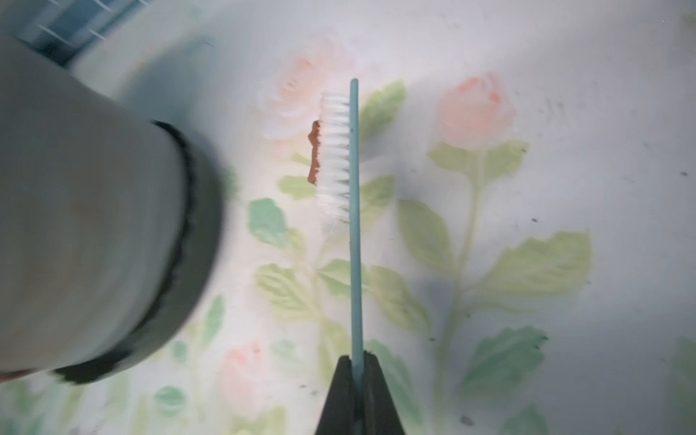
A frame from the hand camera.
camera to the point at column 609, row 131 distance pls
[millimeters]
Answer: ~123 mm.
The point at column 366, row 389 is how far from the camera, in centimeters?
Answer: ~7.3 cm.
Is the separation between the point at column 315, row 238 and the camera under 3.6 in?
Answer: No.
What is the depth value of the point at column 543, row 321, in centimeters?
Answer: ~11.5 cm.
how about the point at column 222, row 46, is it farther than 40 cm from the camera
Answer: No.
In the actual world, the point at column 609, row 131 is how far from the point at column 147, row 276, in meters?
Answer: ~0.284 m.
